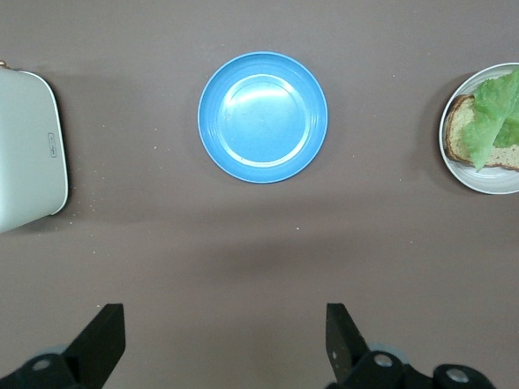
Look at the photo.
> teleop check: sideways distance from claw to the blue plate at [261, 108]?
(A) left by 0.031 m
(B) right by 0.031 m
(B) right by 0.031 m
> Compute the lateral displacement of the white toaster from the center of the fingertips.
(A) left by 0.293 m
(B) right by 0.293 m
(A) left by 0.293 m
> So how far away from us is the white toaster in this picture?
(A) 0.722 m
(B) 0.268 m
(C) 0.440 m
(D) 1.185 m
(C) 0.440 m
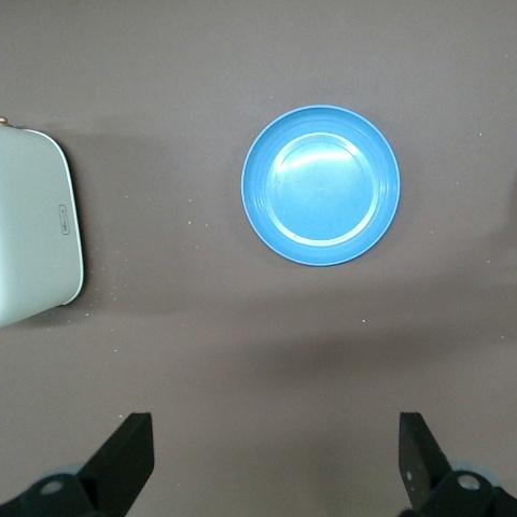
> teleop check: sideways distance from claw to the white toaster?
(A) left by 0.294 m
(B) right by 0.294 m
(A) left by 0.294 m
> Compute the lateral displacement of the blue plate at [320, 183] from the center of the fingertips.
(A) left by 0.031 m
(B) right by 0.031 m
(B) right by 0.031 m
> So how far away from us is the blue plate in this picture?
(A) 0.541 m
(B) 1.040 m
(A) 0.541 m
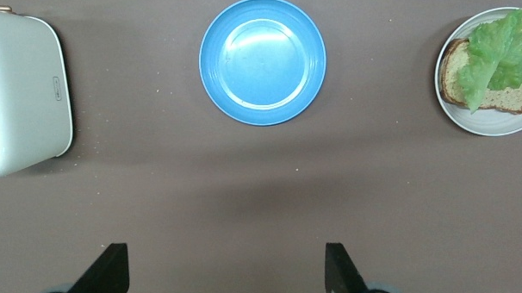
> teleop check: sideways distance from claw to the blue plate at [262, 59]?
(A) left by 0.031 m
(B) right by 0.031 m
(B) right by 0.031 m
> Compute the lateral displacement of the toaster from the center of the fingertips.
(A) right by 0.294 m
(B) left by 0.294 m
(B) left by 0.294 m
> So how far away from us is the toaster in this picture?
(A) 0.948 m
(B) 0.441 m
(B) 0.441 m
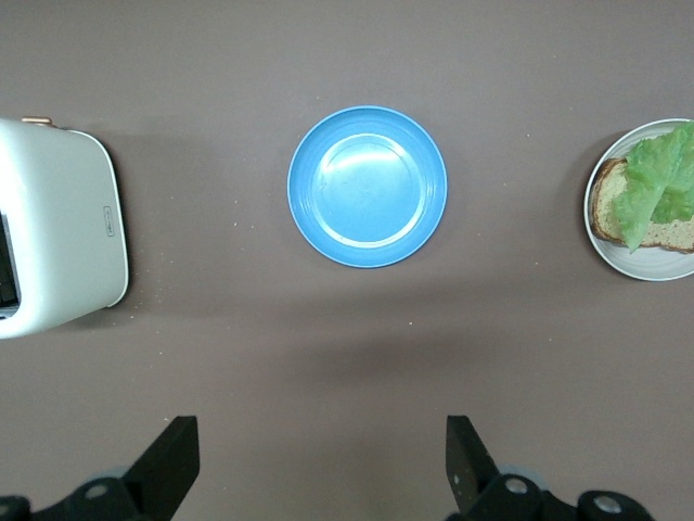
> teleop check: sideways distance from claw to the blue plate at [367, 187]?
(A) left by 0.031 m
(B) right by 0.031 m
(B) right by 0.031 m
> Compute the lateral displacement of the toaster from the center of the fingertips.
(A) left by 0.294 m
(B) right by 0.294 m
(A) left by 0.294 m
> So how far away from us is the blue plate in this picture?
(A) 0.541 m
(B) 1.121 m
(A) 0.541 m
